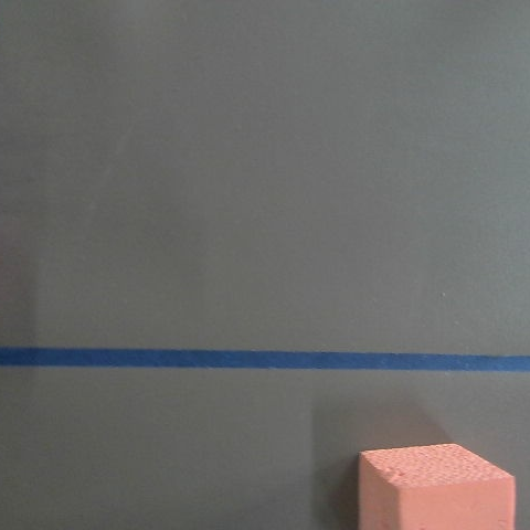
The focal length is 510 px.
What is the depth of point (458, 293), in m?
0.31
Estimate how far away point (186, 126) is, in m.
0.29
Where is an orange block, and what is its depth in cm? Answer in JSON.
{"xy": [430, 486], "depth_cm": 24.0}
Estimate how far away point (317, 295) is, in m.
0.30
